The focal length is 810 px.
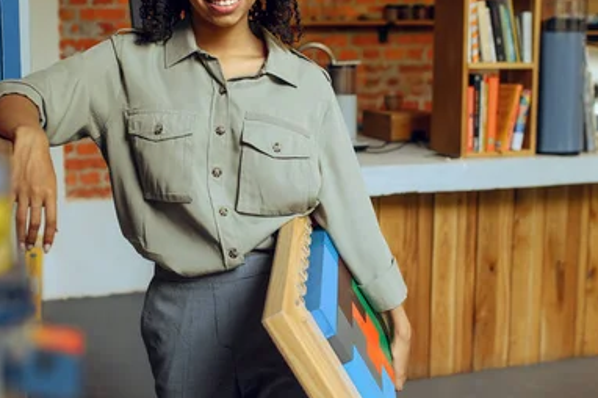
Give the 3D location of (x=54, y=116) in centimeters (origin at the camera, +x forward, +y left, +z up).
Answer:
(116, 36, 12)

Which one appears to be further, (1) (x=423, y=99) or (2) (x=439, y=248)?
(1) (x=423, y=99)

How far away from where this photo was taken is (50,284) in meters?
3.78

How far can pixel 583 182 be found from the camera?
275 cm

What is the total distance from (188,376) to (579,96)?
189cm

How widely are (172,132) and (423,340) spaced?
1774 millimetres

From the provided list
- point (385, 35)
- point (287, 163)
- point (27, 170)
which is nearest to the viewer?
point (27, 170)

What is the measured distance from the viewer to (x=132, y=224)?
50.0 inches

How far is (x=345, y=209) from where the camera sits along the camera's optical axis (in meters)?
1.32

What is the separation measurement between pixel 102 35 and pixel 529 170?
2.15 metres

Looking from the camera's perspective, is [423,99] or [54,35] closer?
[54,35]

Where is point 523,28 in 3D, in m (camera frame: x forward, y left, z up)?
(2.65, -0.73, 0.55)

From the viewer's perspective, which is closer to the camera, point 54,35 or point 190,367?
point 190,367

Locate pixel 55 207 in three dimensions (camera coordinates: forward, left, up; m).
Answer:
(0.75, 0.23, -0.01)

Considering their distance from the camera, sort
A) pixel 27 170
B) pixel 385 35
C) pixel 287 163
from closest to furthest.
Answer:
pixel 27 170, pixel 287 163, pixel 385 35

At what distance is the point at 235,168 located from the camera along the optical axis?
1.24 meters

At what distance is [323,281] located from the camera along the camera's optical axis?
1.02m

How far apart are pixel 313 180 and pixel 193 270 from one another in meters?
0.23

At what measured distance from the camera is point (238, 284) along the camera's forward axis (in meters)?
1.27

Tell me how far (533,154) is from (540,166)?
6cm

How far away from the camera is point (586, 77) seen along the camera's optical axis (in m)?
2.74

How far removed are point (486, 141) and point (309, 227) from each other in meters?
1.56

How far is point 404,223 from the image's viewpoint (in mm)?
2676
